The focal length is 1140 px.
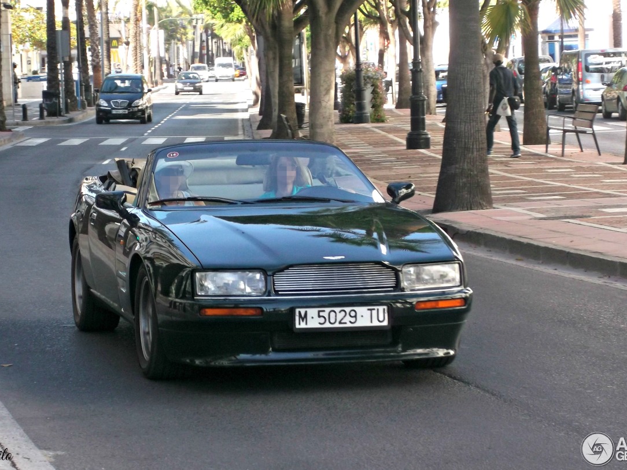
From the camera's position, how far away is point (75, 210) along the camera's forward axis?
8.54 m

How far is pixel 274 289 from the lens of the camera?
5.61m

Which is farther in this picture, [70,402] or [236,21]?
[236,21]

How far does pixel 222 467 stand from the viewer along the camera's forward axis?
4.67m

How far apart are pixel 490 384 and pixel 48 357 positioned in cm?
270

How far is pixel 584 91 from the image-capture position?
41.2 metres

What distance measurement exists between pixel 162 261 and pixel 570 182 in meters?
12.4

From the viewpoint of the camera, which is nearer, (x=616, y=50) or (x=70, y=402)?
(x=70, y=402)

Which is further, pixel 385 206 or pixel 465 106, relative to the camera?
pixel 465 106

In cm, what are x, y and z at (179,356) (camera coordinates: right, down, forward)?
(-68, 62, 582)

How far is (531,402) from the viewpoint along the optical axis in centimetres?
571

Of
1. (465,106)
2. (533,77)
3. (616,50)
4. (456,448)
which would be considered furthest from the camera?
(616,50)

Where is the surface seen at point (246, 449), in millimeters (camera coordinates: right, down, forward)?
(-290, 923, 4914)

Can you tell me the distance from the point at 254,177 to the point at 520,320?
228 cm

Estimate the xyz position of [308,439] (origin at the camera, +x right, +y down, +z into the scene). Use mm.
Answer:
(-24, 904, 5059)

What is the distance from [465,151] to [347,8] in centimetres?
960

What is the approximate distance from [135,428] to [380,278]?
1413mm

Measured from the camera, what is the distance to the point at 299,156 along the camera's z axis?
7187 millimetres

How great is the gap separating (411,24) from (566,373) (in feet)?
70.1

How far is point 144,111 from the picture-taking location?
44.5 metres

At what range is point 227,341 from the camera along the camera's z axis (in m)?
5.67

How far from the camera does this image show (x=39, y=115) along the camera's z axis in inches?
1792

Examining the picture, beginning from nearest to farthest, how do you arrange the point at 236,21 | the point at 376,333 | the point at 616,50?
1. the point at 376,333
2. the point at 616,50
3. the point at 236,21
